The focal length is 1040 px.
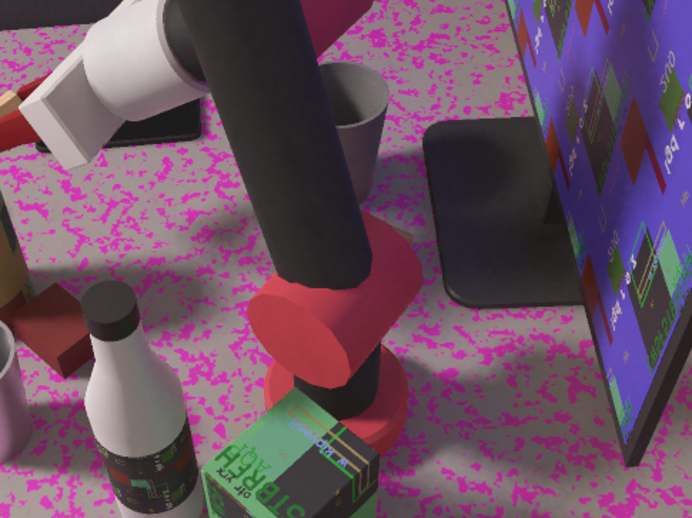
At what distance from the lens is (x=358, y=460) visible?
59.4 centimetres

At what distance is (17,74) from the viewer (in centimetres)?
104.4

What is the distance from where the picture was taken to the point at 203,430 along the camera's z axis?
2.540 ft

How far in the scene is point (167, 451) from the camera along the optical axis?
63.8cm

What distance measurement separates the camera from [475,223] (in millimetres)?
900

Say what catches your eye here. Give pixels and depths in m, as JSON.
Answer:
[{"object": "bottle", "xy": [139, 418], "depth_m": 0.605}]

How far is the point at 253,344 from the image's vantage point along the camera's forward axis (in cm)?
82.7

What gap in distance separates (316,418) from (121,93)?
0.823 ft

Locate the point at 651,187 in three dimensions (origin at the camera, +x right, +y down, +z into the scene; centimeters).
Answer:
(17.0, -4.0, 59.9)

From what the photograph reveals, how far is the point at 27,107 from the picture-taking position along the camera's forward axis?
26.12 inches

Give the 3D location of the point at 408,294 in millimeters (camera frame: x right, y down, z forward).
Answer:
(40, 23, 681)

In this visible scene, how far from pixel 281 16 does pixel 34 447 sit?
15.85 inches

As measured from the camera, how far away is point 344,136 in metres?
0.840
